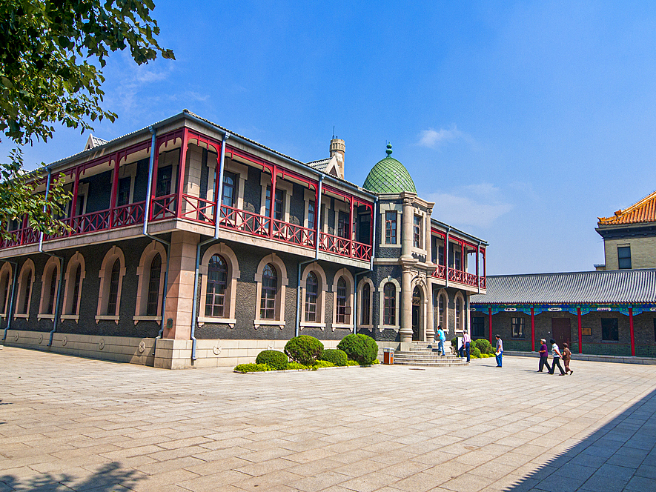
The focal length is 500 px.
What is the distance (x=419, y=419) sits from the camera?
9.23m

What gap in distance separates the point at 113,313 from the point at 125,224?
4.30 meters

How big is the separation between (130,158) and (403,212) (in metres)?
13.4

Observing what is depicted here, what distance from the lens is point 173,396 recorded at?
1081cm

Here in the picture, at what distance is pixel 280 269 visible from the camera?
21.0 meters

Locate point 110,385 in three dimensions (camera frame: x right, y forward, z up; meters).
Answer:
(-5.13, 12.01, -3.30)

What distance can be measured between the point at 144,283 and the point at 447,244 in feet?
61.1

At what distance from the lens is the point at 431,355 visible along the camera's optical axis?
81.0 feet

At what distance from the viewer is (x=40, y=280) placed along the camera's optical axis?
78.4 feet

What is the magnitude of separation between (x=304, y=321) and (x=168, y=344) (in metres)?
6.95

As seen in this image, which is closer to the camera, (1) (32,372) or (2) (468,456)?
(2) (468,456)

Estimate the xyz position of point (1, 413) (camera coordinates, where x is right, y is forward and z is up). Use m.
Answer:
(-5.21, 8.18, -2.69)

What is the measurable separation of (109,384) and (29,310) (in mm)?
14692

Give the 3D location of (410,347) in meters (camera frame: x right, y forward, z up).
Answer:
(4.11, 25.03, -5.09)

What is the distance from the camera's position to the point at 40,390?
1082cm

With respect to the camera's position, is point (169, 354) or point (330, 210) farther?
point (330, 210)

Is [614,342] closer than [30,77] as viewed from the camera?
No

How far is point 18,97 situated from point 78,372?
1053 centimetres

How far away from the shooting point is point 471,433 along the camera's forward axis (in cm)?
810

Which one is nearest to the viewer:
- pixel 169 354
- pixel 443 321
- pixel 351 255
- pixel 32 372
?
pixel 32 372

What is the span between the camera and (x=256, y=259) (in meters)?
20.0

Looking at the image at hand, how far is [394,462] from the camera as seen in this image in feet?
20.2

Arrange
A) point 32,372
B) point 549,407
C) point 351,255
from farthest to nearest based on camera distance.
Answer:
1. point 351,255
2. point 32,372
3. point 549,407
